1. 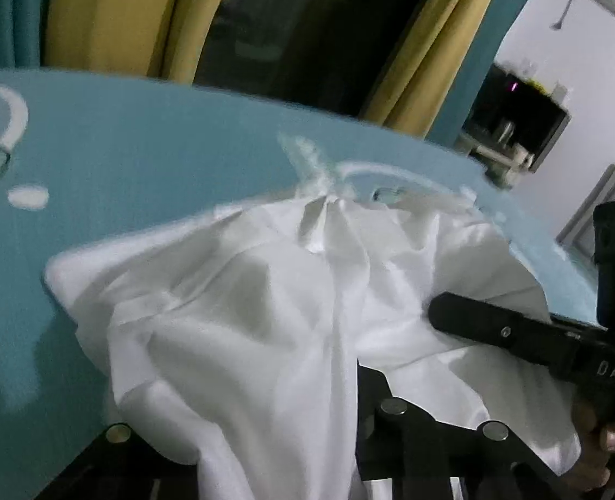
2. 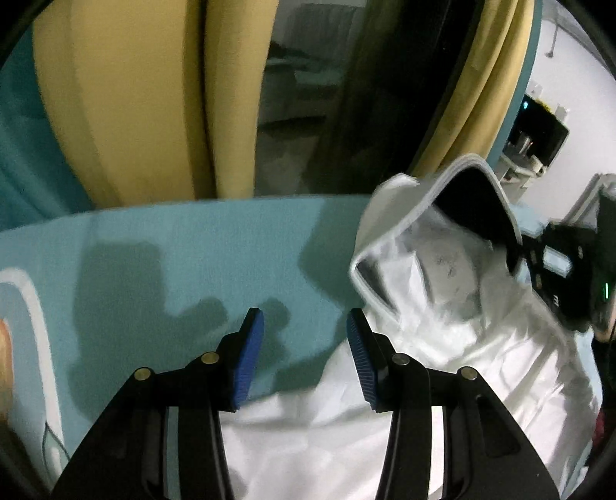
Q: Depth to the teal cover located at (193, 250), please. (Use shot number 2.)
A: approximately 17.5 centimeters
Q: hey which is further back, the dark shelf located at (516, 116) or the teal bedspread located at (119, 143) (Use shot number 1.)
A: the dark shelf
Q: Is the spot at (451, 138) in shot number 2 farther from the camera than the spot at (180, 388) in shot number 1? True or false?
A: true
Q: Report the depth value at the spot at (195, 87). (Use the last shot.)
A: approximately 18.4 centimeters
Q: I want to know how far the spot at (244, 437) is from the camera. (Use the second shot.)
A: approximately 10.7 centimeters
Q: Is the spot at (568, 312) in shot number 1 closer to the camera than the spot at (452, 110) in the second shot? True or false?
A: true
